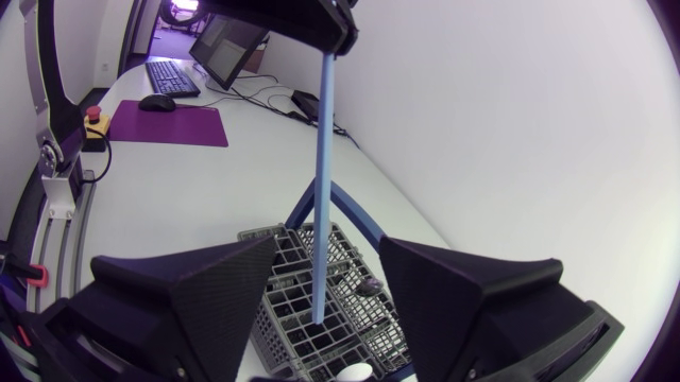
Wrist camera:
### For this image, determine the depth of the spot at (474, 247). Measure in centimetres. Use a full sentence.
The spot at (474, 247) lies at roughly 62.1 cm from the camera.

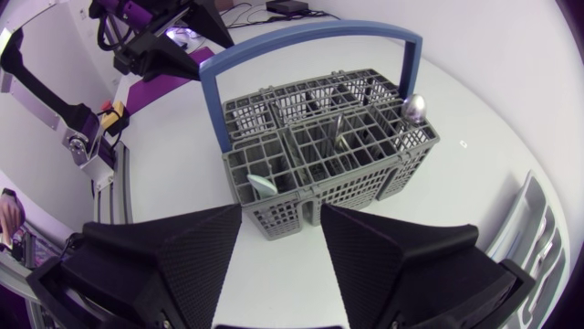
### For this image, determine the depth of the pale utensil at (260, 185). Measure in centimetres. Use a full sentence.
The pale utensil at (260, 185) lies at roughly 15.9 cm from the camera.

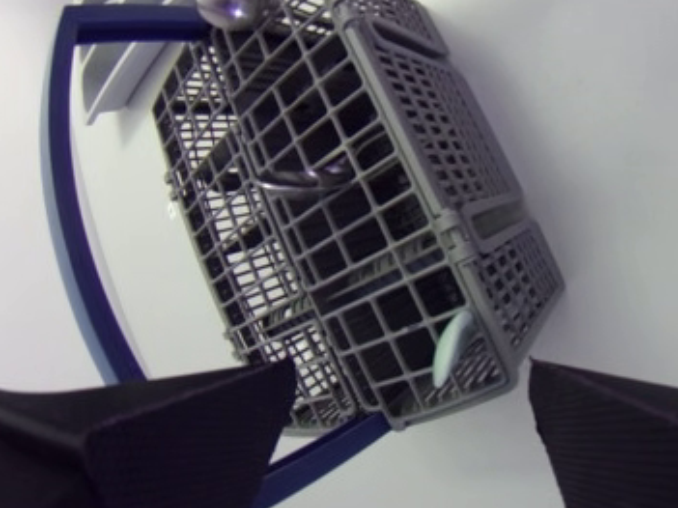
### For this image, determine the depth of the basket at (342, 194). Measure in centimetres. Use a full sentence.
The basket at (342, 194) lies at roughly 18.2 cm from the camera.

